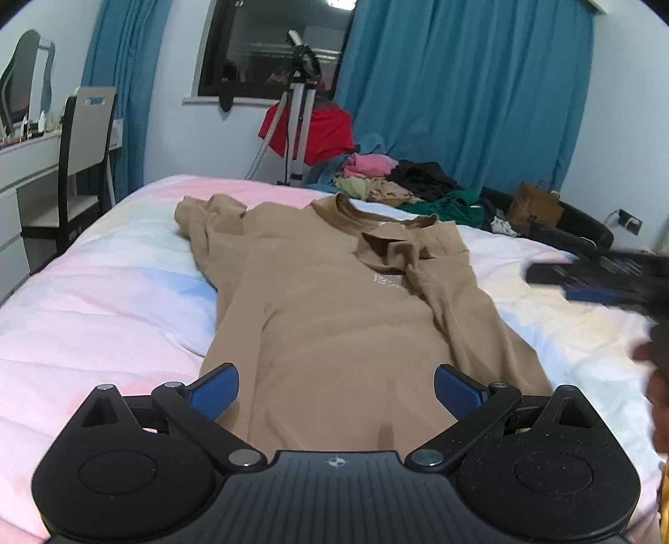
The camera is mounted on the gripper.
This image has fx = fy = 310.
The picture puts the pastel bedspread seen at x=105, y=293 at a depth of 10.2 inches.
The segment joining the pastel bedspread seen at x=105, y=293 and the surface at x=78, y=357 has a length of 3.7 inches.
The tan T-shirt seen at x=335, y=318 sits 11.8 inches from the camera.
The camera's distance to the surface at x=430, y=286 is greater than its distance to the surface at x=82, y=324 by 6.5 inches.
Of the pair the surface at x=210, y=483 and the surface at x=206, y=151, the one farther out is the surface at x=206, y=151.
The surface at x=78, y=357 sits 7.4 inches from the camera.
